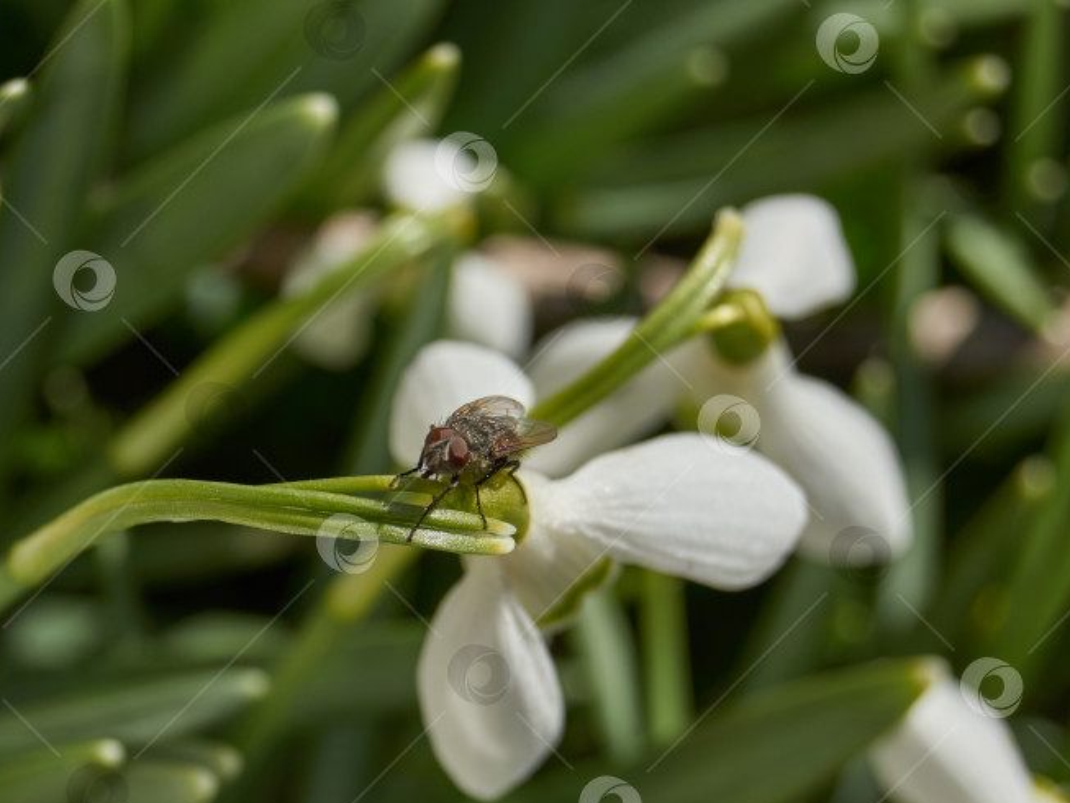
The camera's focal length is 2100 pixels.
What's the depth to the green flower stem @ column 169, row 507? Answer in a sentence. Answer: The depth at the green flower stem @ column 169, row 507 is 113 mm.
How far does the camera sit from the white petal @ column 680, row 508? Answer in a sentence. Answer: In this image, the depth of the white petal @ column 680, row 508 is roughly 123 mm.
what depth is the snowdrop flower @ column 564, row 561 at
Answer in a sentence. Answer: The distance between the lens and the snowdrop flower @ column 564, row 561 is 124 mm.
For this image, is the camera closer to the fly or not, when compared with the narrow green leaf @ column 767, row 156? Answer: Yes.
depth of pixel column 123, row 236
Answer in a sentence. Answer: Pixel column 123, row 236 appears at a camera distance of 153 mm.
